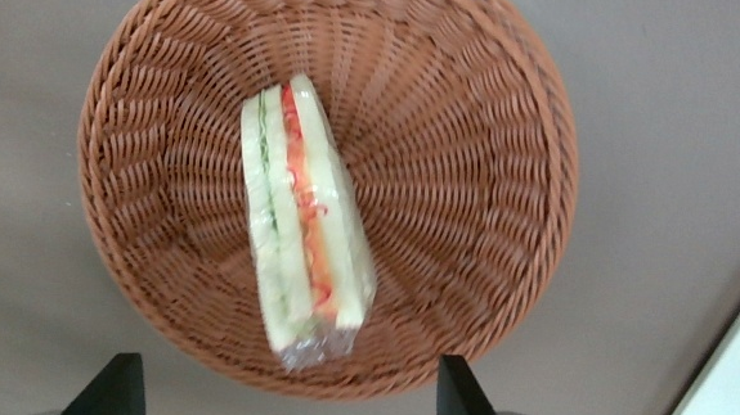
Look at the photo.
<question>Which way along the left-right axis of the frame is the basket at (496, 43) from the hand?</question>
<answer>right</answer>
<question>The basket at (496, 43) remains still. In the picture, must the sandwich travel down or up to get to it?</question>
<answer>up</answer>
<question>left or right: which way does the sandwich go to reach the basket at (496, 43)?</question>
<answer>right</answer>
